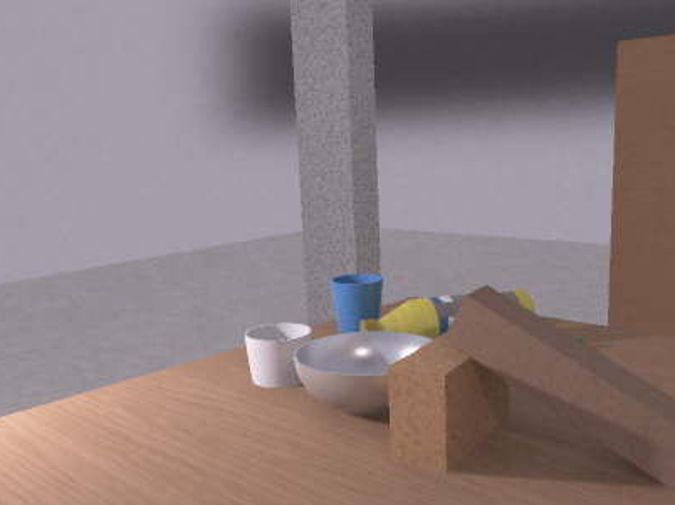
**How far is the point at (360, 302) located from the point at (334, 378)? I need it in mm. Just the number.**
255

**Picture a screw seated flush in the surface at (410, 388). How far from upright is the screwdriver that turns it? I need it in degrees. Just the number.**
90

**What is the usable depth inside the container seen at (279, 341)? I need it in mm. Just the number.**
49

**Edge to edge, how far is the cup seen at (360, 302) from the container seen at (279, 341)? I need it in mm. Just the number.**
94

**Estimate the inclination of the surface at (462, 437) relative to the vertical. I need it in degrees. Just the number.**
0

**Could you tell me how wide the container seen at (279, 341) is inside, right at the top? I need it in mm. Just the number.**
69

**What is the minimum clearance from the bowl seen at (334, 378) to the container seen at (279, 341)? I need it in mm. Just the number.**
18

